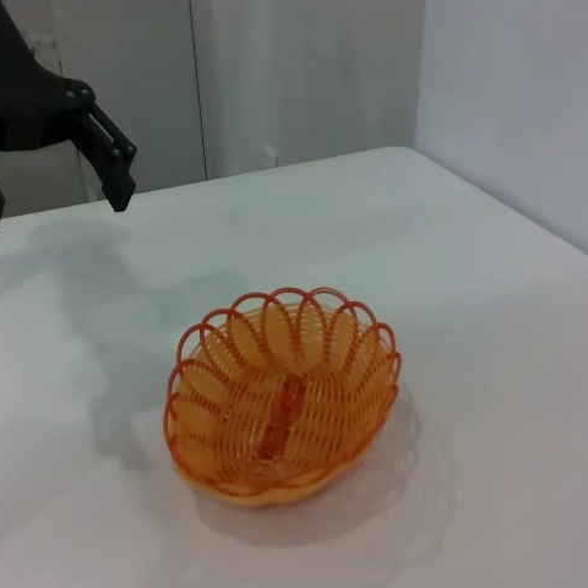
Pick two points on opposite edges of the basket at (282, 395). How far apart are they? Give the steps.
Real span ~ 13.6 cm
Edge pixels: (168, 396), (395, 396)
Span in the image = 395 - 168 = 227 px
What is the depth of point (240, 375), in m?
0.519
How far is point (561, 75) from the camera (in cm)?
65.7
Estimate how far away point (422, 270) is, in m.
0.661
